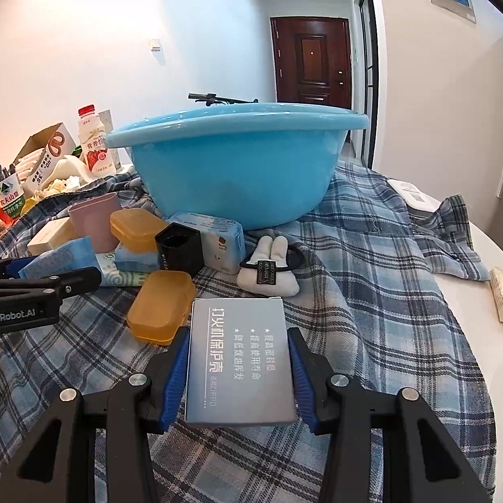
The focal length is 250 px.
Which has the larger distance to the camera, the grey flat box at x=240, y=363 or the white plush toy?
The white plush toy.
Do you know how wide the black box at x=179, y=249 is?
Approximately 36 mm.
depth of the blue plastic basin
Approximately 168 mm.
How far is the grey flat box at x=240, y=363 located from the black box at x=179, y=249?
Approximately 108 mm.
